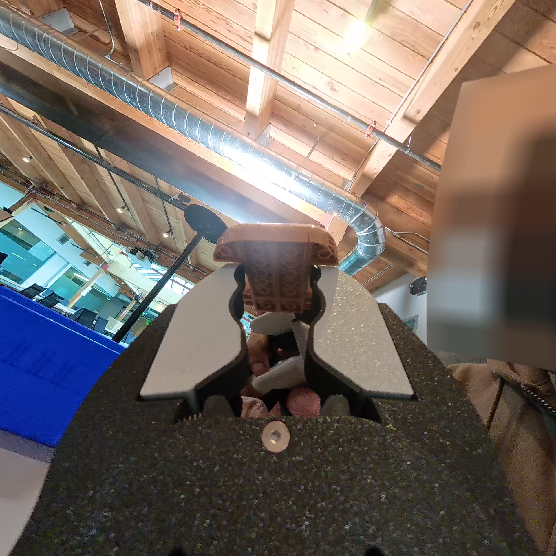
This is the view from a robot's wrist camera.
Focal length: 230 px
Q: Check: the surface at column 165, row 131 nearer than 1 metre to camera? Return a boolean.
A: False
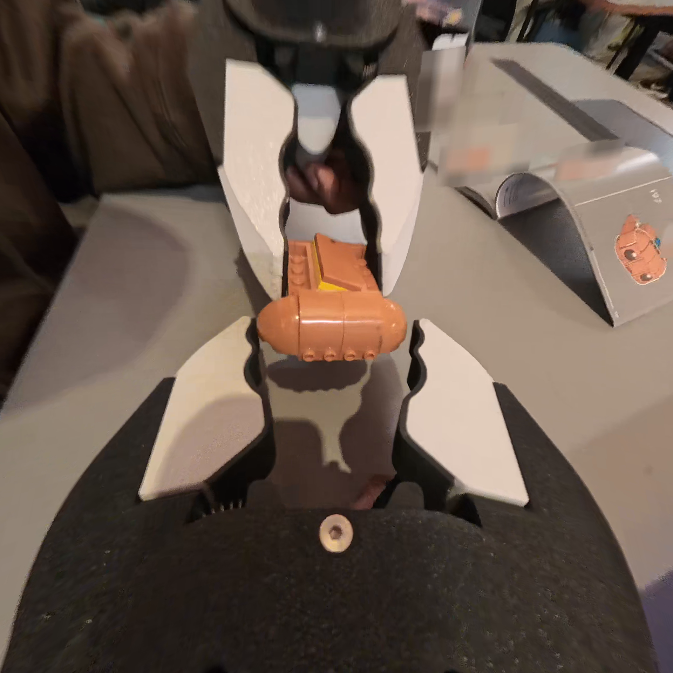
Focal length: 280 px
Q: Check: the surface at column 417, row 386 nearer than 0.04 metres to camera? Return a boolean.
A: False
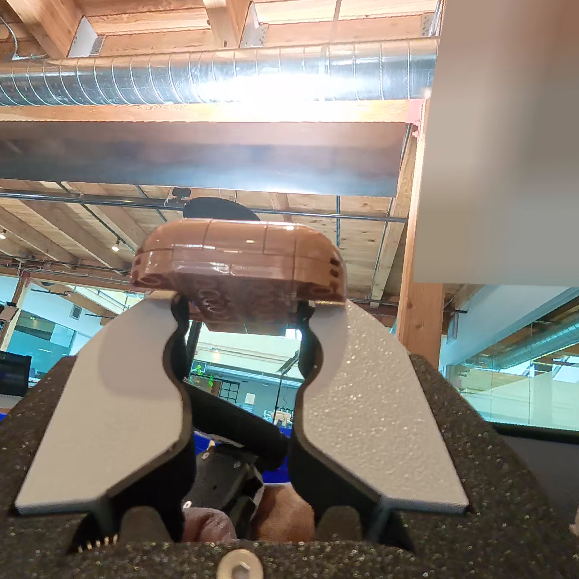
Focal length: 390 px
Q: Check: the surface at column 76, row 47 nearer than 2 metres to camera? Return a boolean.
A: False
